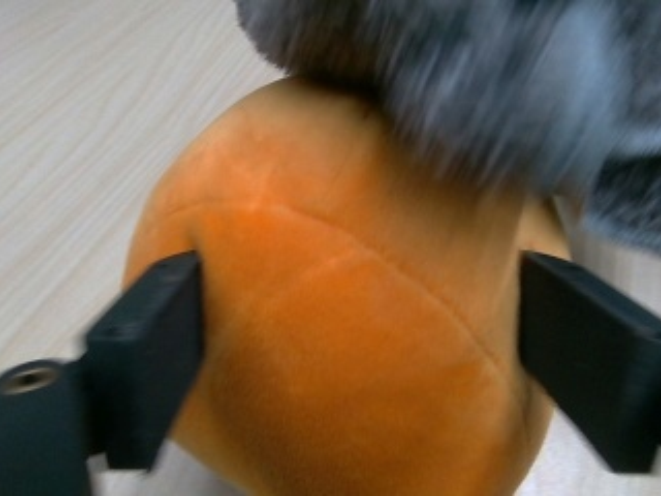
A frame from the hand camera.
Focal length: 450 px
Q: What distance separates the round orange plush ball at (337, 311) from the point at (257, 77)? Reply in plain English.
A: The distance separating the round orange plush ball at (337, 311) and the point at (257, 77) is roughly 26.6 cm.
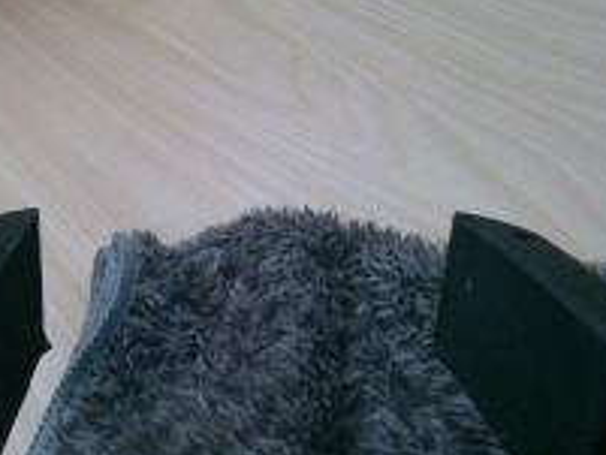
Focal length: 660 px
Q: What distance separates the gray cloth at (293, 444) from the point at (471, 329)? Reply in plain English.
A: The distance separating the gray cloth at (293, 444) and the point at (471, 329) is roughly 3.6 cm.
